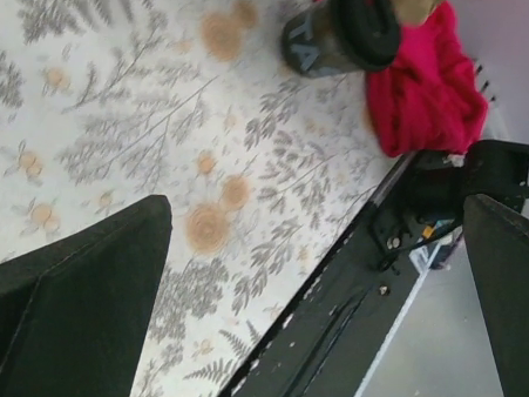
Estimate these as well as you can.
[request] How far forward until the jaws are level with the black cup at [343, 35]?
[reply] About 268 millimetres
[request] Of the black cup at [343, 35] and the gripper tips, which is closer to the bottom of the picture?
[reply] The gripper tips
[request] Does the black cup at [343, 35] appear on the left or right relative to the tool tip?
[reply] Right
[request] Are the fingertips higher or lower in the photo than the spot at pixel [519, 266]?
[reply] Higher
